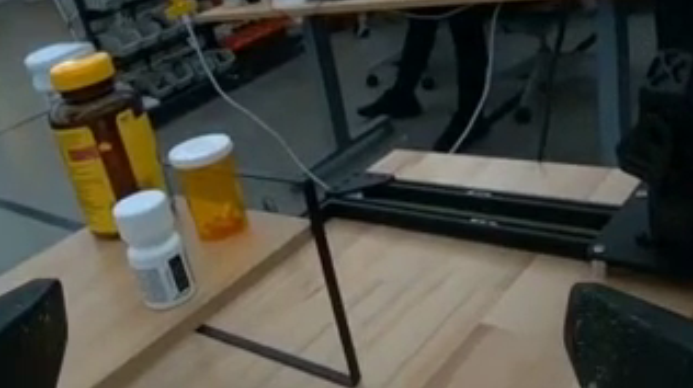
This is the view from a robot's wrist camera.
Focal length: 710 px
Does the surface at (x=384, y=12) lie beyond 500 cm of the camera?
no
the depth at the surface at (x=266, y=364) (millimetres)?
Maybe 615 mm.
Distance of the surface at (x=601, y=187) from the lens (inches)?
31.3 in.
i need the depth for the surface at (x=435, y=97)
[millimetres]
3674 mm.
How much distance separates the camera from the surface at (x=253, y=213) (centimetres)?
That's 53.1 cm.
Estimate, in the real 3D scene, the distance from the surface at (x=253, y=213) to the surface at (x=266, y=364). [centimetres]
approx 15.8 cm
